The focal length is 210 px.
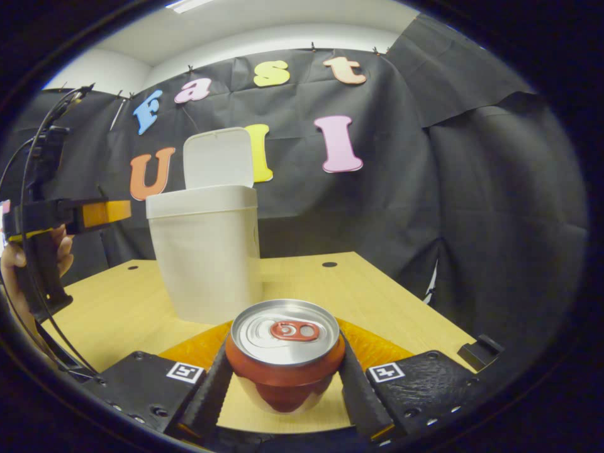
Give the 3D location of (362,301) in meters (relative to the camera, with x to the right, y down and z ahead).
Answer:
(0.137, 0.186, 0.402)

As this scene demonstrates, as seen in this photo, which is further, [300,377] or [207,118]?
[207,118]

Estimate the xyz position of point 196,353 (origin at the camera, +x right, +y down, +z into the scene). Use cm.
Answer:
(-5.4, 7.5, 7.3)

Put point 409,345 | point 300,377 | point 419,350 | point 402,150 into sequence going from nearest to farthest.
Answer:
point 300,377 < point 419,350 < point 409,345 < point 402,150

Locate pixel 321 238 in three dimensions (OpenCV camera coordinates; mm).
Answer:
(82, 57, 821)

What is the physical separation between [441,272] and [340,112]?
36.49 inches

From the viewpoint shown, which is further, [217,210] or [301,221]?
[301,221]

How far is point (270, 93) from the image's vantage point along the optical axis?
77.0cm

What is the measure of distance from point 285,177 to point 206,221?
53.6 cm

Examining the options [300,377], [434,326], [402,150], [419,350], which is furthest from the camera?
[402,150]

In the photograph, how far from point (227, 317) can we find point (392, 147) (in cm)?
88.9

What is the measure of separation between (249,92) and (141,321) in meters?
1.122

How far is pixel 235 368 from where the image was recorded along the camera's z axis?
0.241 feet

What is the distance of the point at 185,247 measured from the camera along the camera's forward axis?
303 millimetres

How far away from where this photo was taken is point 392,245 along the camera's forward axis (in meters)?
0.796

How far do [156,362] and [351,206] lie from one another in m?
0.802

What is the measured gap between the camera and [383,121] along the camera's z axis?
72.3 cm

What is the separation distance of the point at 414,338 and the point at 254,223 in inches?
15.51

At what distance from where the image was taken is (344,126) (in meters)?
0.733

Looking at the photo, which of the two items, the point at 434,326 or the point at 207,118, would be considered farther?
the point at 207,118

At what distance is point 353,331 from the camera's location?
4.51 inches

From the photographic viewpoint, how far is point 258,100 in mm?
774

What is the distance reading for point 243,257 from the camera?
0.329 m
